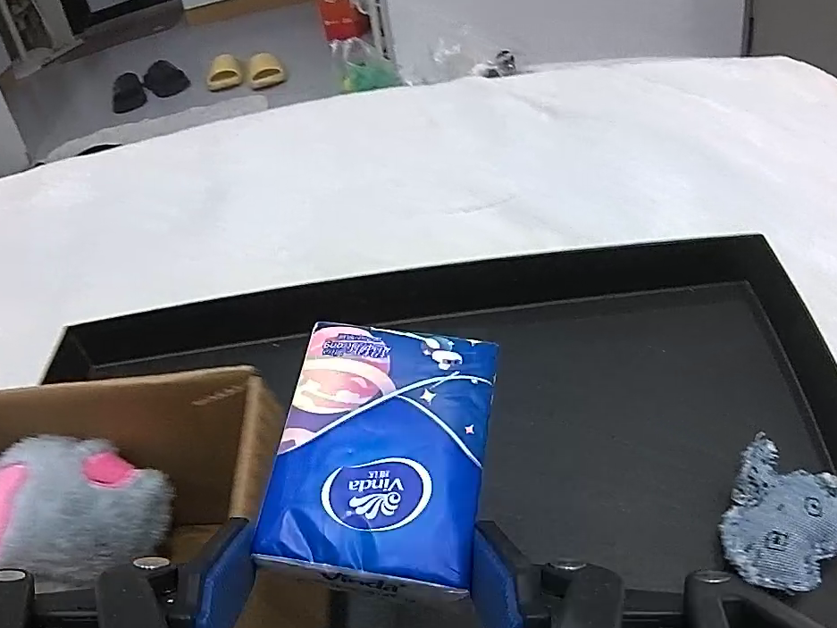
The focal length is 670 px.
When you look at this picture and think about how far things are from the camera, which would you say is nearer, the cardboard box seen at (207, 426) or the black tray?
Answer:
The cardboard box.
To pick up the blue Vinda tissue pack, how wide is it across in mm?
Answer:
Roughly 43 mm.
how far away is the white blanket seen at (366, 188) from the black tray seen at (644, 362)
(Unit: mm)
Answer:
Roughly 253 mm.
